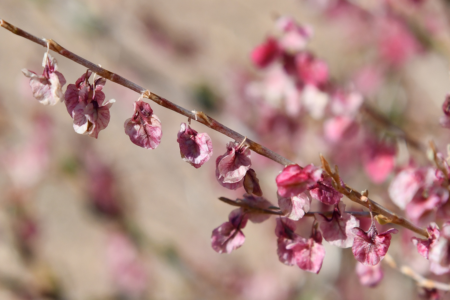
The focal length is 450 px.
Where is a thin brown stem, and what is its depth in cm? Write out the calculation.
Location: (204, 120)
Opposite edges: (0, 19), (425, 233)
Size in pixels = sqrt((425 - 0)^2 + (233 - 19)^2) = 476 px
Physical size: about 12.0 cm
Depth = focal length * physical size / size in pixels = 450 * 12.0 / 476 = 11.3 cm
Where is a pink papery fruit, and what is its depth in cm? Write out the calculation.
Location: (87, 105)
Opposite edges: (82, 75), (94, 137)
Size in pixels = sqrt((94 - 82)^2 + (137 - 75)^2) = 63 px
Physical size: about 1.6 cm
Depth = focal length * physical size / size in pixels = 450 * 1.6 / 63 = 11.4 cm
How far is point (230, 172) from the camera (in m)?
0.12
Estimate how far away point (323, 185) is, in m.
0.12
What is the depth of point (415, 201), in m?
0.16
